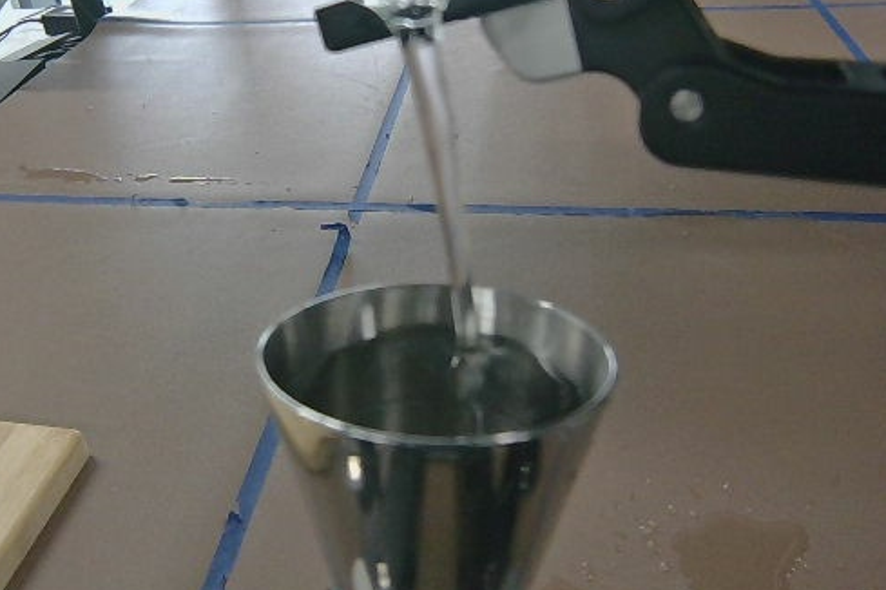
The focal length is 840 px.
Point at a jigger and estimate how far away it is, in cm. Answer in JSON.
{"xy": [399, 496], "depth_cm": 18.3}
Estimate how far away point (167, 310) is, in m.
0.52
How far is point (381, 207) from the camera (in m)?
0.60
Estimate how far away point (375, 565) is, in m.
0.20
